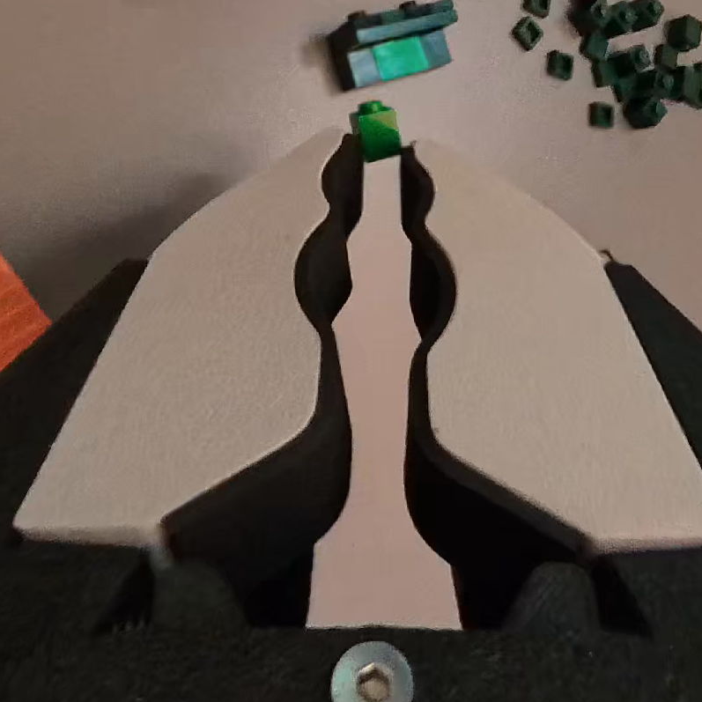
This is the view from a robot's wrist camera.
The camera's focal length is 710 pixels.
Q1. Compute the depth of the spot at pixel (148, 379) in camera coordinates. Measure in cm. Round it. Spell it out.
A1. eight centimetres

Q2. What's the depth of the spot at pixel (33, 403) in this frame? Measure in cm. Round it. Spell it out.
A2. eight centimetres

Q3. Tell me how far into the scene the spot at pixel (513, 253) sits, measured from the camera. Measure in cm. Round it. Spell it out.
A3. ten centimetres

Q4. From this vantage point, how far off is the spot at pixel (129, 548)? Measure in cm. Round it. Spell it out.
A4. seven centimetres

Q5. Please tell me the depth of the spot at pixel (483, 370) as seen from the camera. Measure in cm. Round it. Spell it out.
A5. eight centimetres

